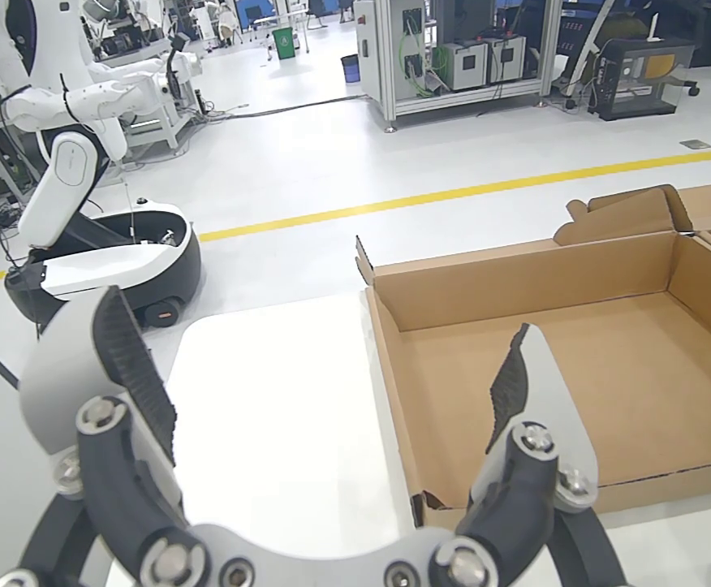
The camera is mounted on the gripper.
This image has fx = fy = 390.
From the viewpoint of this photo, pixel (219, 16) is 6.45 m away.
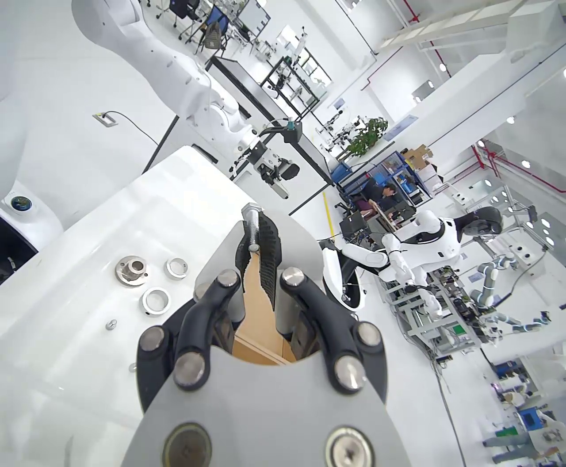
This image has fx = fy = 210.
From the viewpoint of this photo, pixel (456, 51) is 4.29 m away.
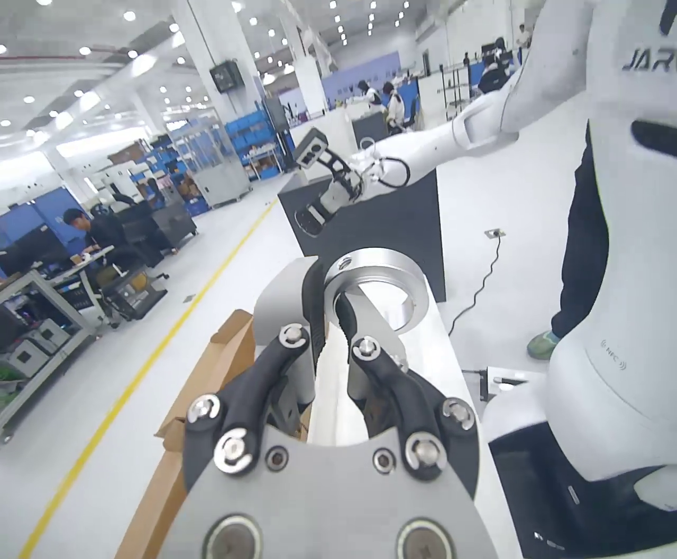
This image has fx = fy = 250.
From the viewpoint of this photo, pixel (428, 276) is 1.43 m away.
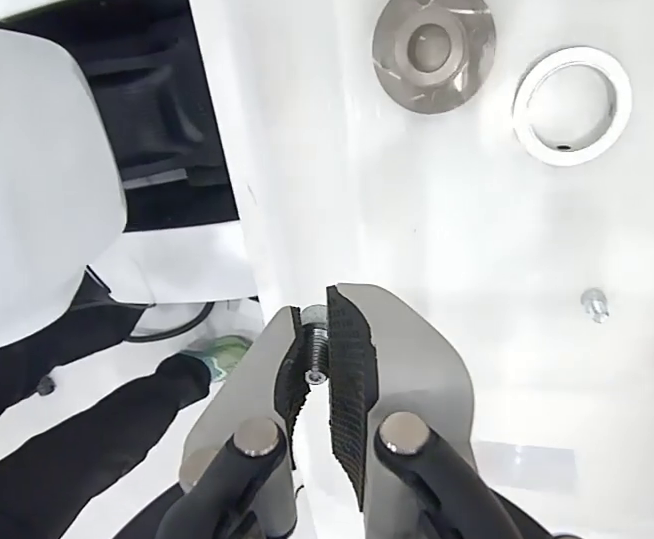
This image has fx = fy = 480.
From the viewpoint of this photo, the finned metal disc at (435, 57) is 0.21 m away.
